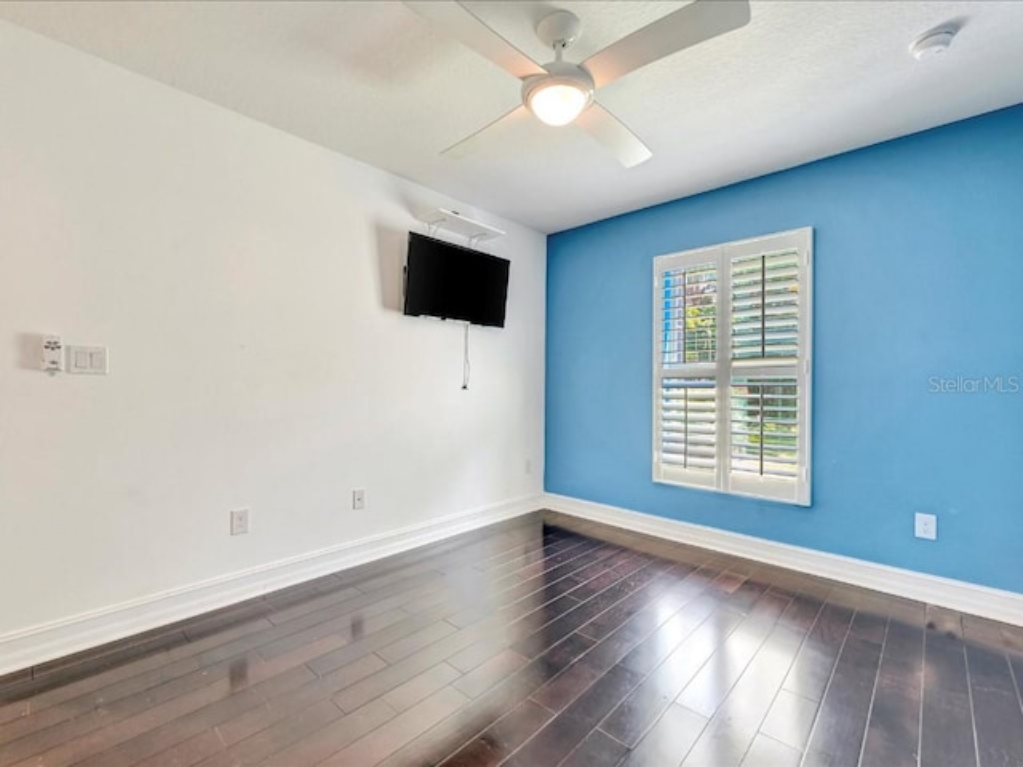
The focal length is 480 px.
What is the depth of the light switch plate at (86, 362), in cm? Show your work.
Endpoints: (66, 360), (108, 360)
True size: about 18.1 cm
Apparent size = 108 - 66 = 42 px
Distance = focal length * true size / apparent size = 480 * 18.1 / 42 = 206.9 cm
